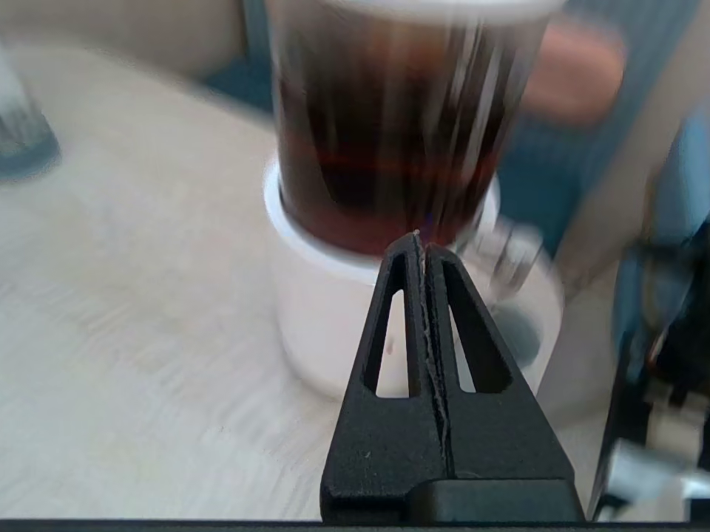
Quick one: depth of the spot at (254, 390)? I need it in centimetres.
56.2 cm
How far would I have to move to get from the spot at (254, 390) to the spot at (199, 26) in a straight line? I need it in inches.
46.9 in
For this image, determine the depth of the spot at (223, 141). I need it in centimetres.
83.9 cm
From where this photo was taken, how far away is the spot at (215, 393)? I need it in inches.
22.0 in
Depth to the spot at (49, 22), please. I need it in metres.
1.040 m
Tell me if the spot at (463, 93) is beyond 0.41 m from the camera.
No
